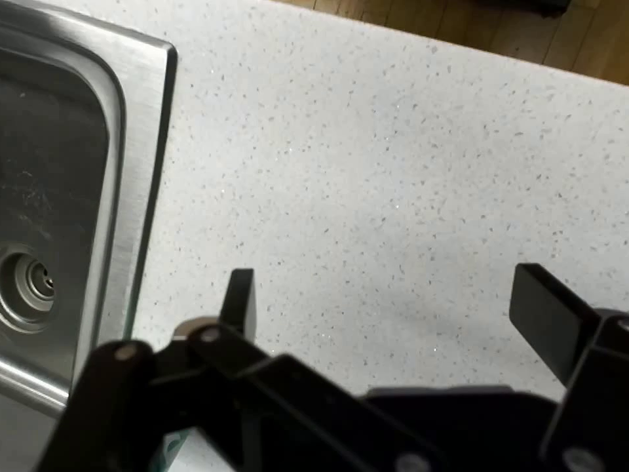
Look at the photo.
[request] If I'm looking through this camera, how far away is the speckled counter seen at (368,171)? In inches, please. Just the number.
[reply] 12.9
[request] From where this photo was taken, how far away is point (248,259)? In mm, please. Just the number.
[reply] 356
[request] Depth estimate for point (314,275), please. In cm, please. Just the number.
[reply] 34.8
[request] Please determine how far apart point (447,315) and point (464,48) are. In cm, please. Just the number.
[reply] 17.4
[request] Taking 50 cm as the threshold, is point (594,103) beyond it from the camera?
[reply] No
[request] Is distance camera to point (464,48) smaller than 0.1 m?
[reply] No
